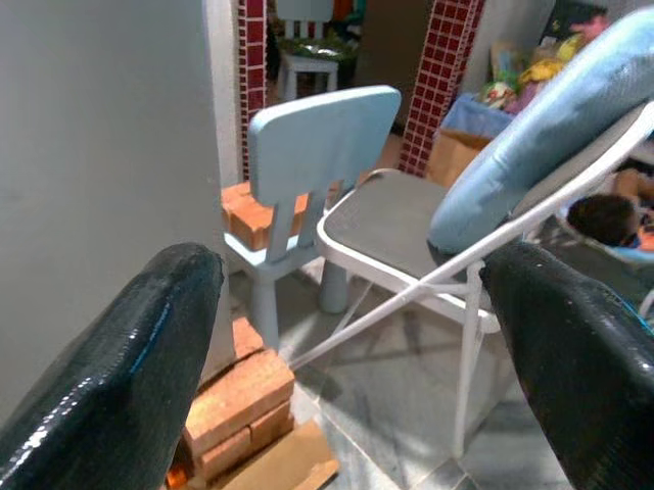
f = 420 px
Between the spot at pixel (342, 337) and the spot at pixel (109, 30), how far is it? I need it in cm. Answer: roughly 64.8 centimetres
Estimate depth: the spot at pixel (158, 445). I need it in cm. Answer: roughly 7.0 centimetres
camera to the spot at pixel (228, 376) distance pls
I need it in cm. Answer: roughly 76.0 centimetres
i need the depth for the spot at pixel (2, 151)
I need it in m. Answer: roughly 0.349 metres
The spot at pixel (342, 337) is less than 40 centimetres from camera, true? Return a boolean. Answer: false
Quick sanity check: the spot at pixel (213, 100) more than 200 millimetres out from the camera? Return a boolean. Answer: true
